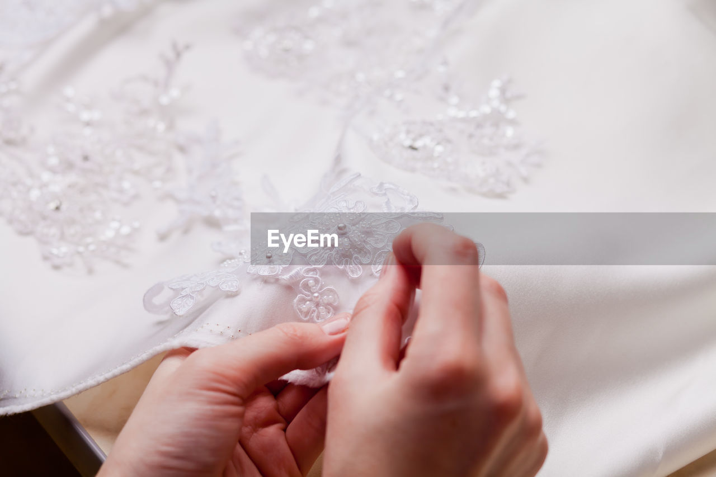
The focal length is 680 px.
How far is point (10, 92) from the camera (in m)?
0.42
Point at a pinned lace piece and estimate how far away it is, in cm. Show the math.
Location: (308, 262)
Edges: (151, 311), (439, 215)
Span in pixels = √((439 − 151)² + (311 − 215)²) = 304 px
Real span ≈ 13.5 cm
Distance = focal length × real span / span in pixels = 680 × 13.5 / 304 = 30.2 cm
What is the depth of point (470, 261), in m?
0.24
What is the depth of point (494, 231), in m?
0.32
